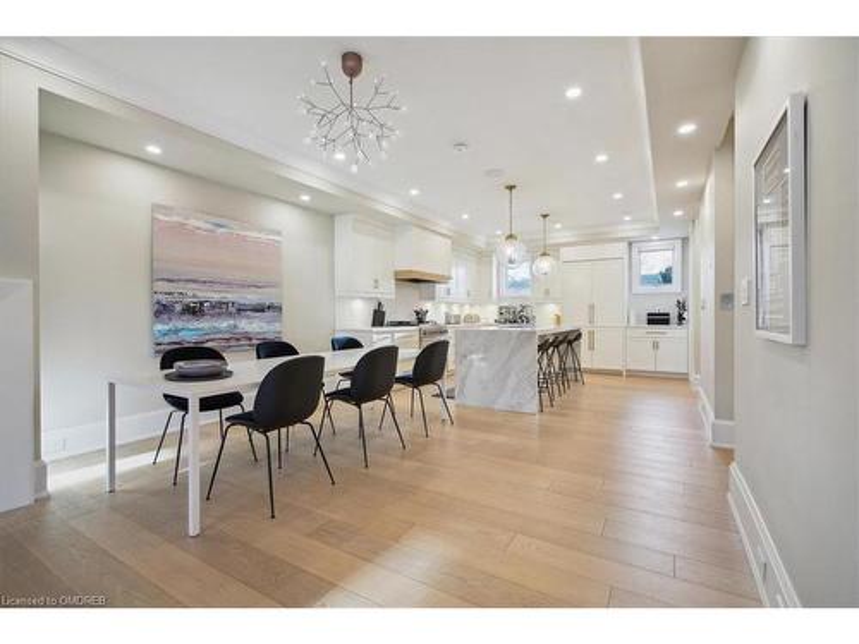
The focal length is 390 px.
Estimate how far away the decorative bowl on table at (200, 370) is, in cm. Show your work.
Edge pixels: (173, 370), (227, 367)
Actual span ≈ 30.5 cm
Span in the image = √((227 - 173)² + (370 - 367)²) = 54 px
Depth = focal length · actual span / span in the image = 390 · 30.5 / 54 = 220.3 cm
